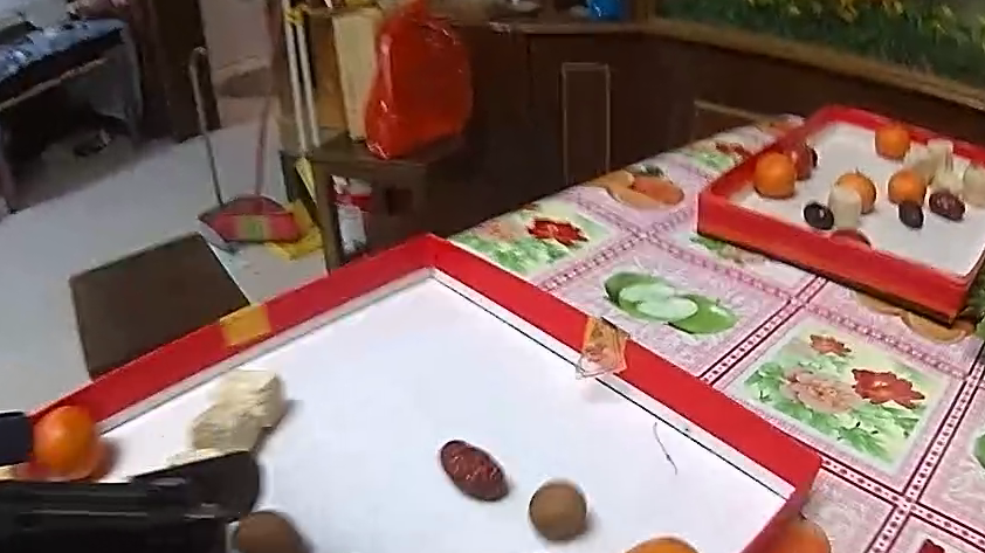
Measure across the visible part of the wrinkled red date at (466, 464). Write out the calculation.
Physical size ≈ 3.2 cm
Edge pixels: (445, 443), (500, 498)
Size in pixels = sqrt((500 - 445)^2 + (498 - 443)^2) = 78 px
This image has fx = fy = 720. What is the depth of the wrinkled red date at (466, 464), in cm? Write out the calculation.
Distance from the camera = focal length * physical size / size in pixels = 720 * 3.2 / 78 = 29.5 cm
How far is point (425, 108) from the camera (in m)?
1.49
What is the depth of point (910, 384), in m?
0.35
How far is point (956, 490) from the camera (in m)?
0.28
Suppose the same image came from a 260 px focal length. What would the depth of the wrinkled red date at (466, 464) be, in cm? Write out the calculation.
Distance from the camera = focal length * physical size / size in pixels = 260 * 3.2 / 78 = 10.7 cm
